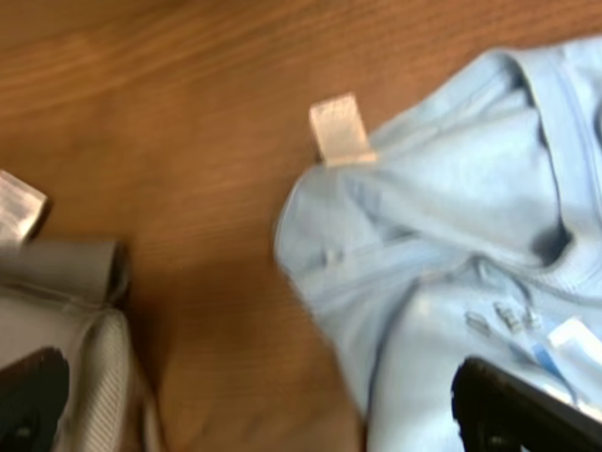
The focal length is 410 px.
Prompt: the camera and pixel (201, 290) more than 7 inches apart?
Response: yes

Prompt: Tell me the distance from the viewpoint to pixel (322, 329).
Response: 9.2 inches

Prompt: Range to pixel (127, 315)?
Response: 9.6 inches

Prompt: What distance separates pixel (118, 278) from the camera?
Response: 9.5 inches

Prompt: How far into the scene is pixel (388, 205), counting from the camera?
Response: 9.2 inches

